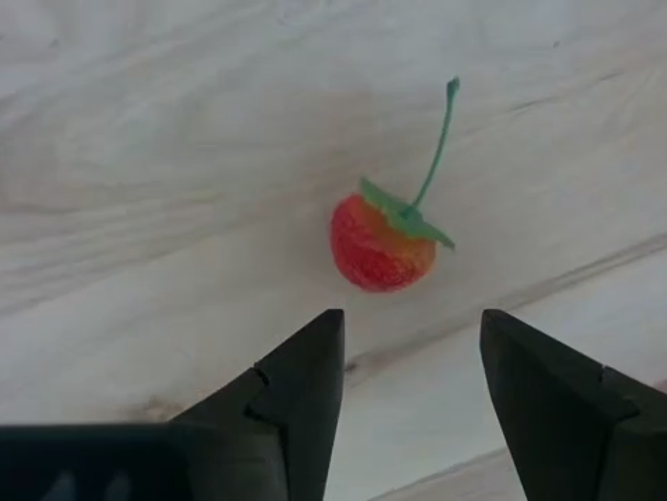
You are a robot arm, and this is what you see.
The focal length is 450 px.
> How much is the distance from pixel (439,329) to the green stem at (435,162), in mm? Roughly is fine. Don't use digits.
Forty-seven millimetres
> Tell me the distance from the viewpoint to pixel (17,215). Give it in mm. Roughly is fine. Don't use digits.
One hundred twenty millimetres
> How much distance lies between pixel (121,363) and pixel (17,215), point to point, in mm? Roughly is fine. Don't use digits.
Forty-six millimetres
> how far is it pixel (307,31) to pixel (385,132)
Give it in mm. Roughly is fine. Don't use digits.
Thirty millimetres
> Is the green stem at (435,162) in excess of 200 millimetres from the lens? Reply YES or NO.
NO
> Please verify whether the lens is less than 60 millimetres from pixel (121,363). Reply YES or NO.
NO
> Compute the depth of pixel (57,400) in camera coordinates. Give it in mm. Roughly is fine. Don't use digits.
One hundred thirty-three millimetres
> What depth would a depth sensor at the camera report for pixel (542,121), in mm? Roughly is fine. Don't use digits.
One hundred thirteen millimetres
